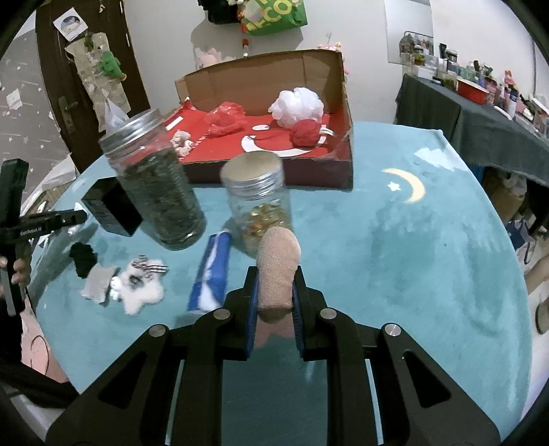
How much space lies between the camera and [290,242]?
113mm

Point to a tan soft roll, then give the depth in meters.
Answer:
(277, 268), 0.101 meters

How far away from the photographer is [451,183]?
0.652 ft

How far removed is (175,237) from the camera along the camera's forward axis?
0.182 meters

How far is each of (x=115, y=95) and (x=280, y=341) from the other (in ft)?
5.443

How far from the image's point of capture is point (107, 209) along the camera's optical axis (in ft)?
0.597

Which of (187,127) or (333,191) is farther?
(187,127)

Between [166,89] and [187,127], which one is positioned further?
[166,89]

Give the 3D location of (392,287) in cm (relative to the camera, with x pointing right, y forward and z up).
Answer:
(8.8, 13.3, -5.1)

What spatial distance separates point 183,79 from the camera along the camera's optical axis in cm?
38.7

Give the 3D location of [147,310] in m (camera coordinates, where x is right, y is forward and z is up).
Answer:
(-0.108, 0.147, -0.079)

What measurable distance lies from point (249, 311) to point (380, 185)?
0.666 ft

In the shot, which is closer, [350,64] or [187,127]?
[187,127]

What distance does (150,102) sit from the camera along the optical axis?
1.334 meters

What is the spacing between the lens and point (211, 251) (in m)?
0.167

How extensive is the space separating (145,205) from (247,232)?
0.089 meters

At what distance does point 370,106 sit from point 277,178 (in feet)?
4.108

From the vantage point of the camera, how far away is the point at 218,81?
385 mm
